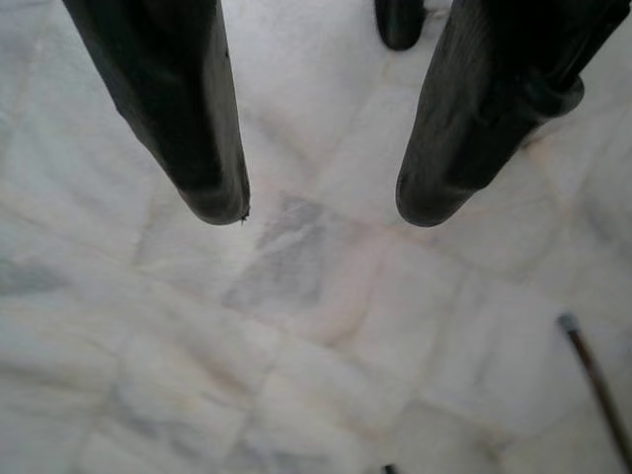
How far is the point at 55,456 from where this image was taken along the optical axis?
0.847m

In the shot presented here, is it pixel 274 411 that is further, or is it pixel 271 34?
pixel 274 411

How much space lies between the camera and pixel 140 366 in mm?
786

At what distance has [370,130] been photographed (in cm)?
61.8

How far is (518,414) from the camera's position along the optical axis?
78.5 centimetres

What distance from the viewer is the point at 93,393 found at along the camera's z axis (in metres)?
0.814

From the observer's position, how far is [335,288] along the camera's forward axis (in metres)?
0.692

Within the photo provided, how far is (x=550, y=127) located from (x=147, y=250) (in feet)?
2.286

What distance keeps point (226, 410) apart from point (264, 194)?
451 mm

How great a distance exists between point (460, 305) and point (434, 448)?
326mm

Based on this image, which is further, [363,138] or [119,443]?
[119,443]

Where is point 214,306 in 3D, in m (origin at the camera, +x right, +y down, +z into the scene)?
(-0.185, 0.110, 0.715)

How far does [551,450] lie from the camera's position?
799mm

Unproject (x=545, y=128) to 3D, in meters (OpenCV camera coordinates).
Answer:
(0.357, -0.183, 0.606)

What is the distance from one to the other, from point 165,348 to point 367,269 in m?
0.424

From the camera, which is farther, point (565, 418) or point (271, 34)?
point (565, 418)

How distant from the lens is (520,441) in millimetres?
797

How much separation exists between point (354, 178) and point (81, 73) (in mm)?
459

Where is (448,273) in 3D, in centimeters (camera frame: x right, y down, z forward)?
(22.9, 4.6, 68.0)

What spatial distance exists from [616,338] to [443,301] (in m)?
0.358

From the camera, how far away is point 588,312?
2.397 feet
